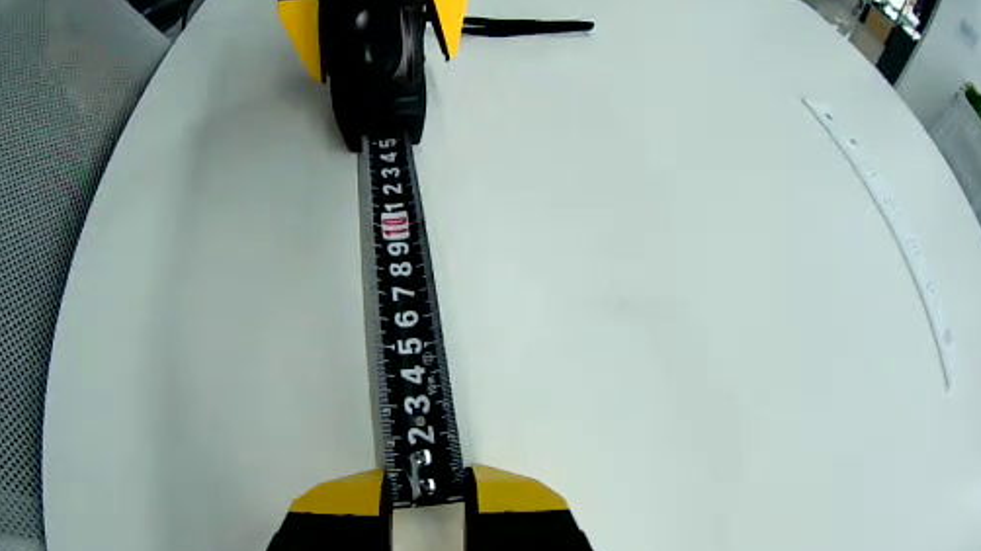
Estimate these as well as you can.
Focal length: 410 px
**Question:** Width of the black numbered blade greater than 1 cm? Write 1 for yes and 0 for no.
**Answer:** 1

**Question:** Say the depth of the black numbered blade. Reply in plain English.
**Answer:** The black numbered blade sits 12 cm from the camera.

